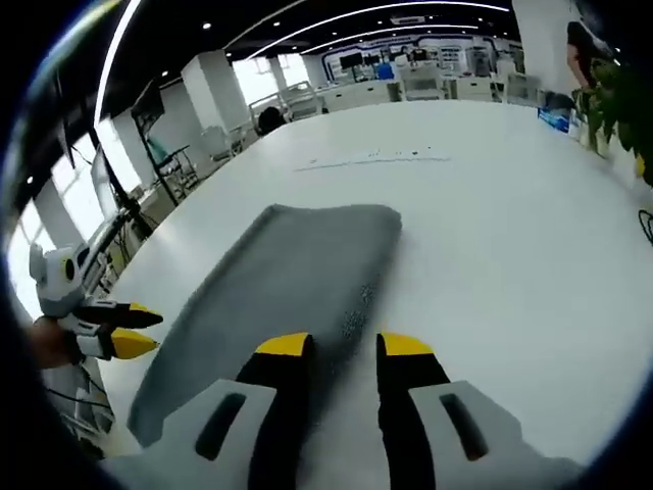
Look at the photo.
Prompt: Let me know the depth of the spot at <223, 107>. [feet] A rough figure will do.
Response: 10

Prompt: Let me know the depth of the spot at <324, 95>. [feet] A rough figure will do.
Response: 8

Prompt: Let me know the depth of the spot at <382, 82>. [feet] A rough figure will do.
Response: 7

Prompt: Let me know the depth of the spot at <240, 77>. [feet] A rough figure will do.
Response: 12

